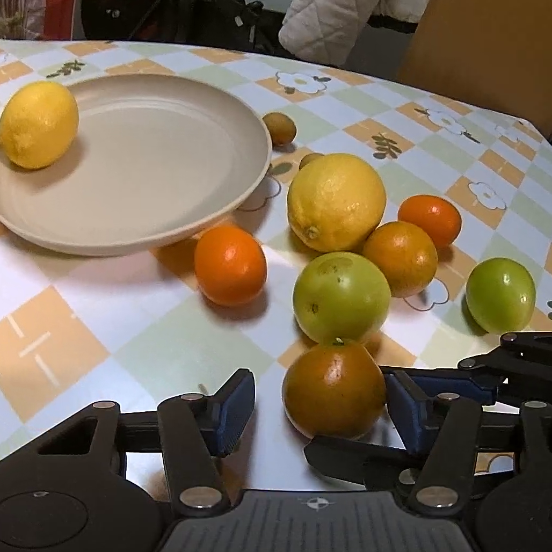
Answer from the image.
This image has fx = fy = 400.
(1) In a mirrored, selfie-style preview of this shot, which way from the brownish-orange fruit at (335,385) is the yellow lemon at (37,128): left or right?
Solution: right
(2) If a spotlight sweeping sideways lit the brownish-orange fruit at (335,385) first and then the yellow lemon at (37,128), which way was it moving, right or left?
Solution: left
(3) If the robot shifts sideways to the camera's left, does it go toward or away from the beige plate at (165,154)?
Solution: toward
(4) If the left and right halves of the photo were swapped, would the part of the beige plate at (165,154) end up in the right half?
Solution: yes
